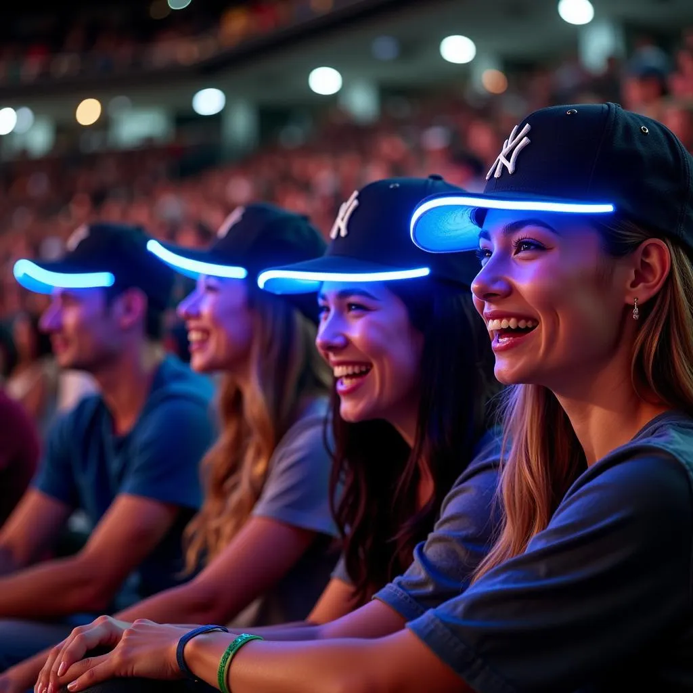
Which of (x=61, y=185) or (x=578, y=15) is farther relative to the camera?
(x=61, y=185)

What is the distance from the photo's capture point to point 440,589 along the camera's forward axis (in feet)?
5.55

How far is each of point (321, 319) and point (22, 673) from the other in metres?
1.04

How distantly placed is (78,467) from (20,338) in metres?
2.83

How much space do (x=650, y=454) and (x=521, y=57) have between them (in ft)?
59.1

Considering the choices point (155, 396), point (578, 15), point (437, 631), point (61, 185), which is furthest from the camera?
point (61, 185)

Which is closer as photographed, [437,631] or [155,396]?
[437,631]

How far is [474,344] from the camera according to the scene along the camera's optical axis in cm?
205

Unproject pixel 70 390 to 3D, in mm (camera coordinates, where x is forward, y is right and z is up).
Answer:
(5914, -1704, -269)

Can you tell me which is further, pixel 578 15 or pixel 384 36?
pixel 384 36

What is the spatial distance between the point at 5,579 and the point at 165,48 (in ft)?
69.6

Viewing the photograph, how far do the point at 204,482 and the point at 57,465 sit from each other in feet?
2.50

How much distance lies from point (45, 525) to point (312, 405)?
1.21m

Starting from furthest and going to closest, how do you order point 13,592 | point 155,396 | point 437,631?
point 155,396 → point 13,592 → point 437,631

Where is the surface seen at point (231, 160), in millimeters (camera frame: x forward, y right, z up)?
(18234, -2193, 3543)

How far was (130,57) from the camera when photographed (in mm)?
22734

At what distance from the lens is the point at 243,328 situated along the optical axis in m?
2.79

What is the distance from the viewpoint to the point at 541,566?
1.26m

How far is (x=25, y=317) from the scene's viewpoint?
5977 mm

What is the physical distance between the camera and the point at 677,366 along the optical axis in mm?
1396

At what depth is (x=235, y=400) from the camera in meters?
2.94

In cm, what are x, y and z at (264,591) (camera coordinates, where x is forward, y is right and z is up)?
(239, -21, -61)

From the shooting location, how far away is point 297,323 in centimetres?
279
